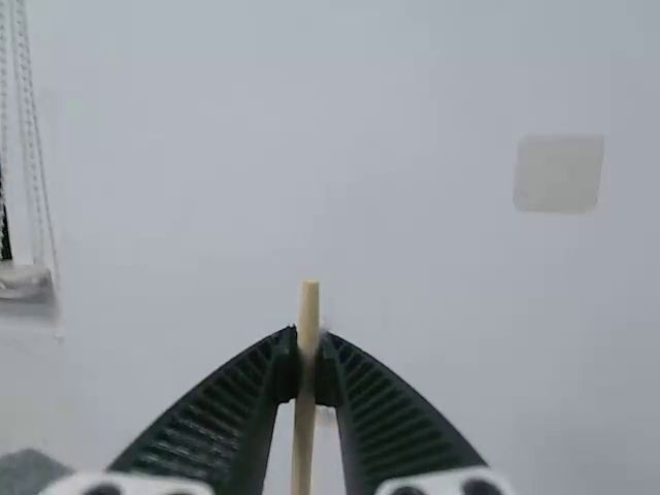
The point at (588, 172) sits 32.3 cm from the camera.
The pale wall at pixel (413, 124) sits 36.6 cm from the camera.
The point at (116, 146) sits 49.9 cm from the camera.
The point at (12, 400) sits 65.9 cm from the camera.
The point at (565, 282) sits 34.4 cm from the camera.
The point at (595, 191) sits 32.3 cm from the camera.
